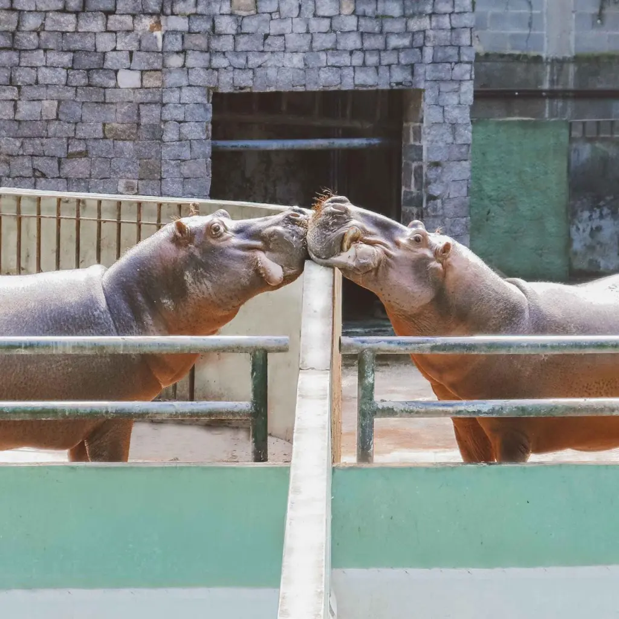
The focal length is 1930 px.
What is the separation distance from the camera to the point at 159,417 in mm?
5483

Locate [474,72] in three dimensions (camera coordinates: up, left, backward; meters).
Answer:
(2.92, -2.04, -23.87)

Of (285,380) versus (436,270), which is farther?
(285,380)

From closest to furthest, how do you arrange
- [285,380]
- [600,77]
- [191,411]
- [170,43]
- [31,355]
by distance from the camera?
[191,411] < [31,355] < [285,380] < [170,43] < [600,77]

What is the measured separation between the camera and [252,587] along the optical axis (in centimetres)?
532

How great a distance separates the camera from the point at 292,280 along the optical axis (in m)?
8.25

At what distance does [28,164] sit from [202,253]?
12265mm

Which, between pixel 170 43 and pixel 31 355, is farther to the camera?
pixel 170 43

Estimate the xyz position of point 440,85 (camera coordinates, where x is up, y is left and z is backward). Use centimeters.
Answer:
(237, -139, -2043)

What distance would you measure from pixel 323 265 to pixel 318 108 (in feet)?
49.8

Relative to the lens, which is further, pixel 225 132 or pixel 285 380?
pixel 225 132

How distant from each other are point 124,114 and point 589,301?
12.6 metres

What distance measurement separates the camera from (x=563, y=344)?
5.51 metres

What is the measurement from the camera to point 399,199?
71.4 feet

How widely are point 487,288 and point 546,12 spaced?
16.2 metres

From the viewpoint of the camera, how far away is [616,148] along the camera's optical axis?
2465cm

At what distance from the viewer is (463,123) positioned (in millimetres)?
20658

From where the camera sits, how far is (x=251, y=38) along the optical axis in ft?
66.1

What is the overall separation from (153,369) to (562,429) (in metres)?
1.74

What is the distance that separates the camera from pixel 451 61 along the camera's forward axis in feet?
66.8

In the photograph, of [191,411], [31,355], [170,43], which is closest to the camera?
[191,411]

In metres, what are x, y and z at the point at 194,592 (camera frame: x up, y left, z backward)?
(-0.78, 0.32, -5.32)

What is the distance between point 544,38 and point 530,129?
1.18 meters
